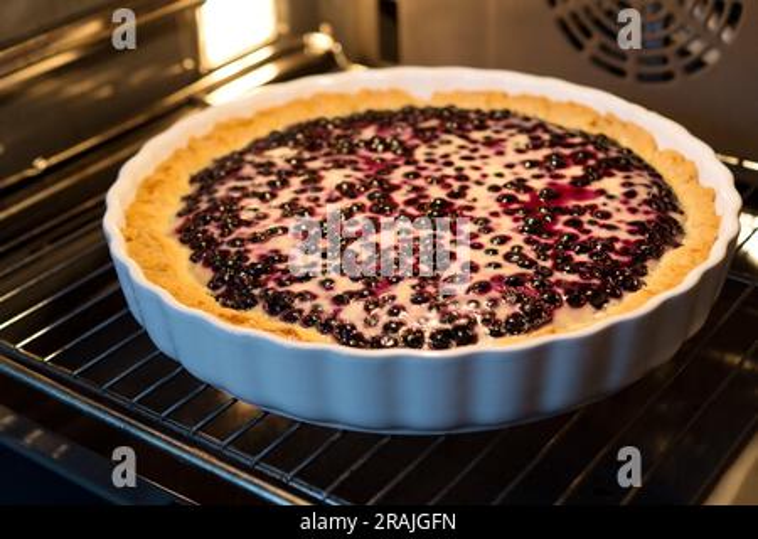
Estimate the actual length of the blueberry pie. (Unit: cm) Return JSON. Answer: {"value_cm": 27.4}
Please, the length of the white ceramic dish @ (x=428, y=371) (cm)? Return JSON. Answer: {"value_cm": 24.0}
